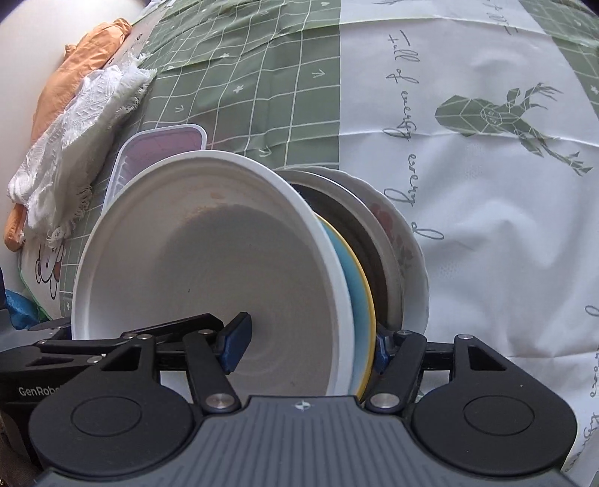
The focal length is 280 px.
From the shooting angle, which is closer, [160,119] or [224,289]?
[224,289]

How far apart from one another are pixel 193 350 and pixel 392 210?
0.128 meters

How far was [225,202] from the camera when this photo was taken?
119 mm

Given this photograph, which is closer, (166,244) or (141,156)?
(166,244)

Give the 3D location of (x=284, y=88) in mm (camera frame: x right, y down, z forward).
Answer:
(-21, -182, 273)

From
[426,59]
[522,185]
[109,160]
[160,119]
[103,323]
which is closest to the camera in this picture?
[103,323]

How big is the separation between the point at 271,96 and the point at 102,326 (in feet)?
0.903

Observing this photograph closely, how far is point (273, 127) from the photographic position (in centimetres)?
26.4

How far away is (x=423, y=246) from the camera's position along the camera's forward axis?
0.628 feet

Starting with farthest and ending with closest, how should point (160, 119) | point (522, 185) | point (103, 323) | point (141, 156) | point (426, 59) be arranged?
point (160, 119)
point (141, 156)
point (426, 59)
point (522, 185)
point (103, 323)

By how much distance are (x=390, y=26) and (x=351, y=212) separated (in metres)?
0.288

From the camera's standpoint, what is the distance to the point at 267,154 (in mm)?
259

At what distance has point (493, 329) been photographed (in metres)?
0.159

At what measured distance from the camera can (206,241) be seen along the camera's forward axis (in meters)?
0.135

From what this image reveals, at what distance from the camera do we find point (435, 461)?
0.117ft

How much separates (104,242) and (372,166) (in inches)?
7.86

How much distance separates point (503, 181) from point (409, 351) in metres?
0.183

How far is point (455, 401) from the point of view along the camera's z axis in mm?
51

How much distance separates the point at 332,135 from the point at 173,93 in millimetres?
269

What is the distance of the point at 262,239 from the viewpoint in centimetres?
12.4

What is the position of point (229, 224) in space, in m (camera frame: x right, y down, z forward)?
(-0.034, -0.013, 0.127)

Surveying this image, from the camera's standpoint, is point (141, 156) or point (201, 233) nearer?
point (201, 233)

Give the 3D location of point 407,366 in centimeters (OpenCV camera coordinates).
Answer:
(2.9, 3.2, 6.9)
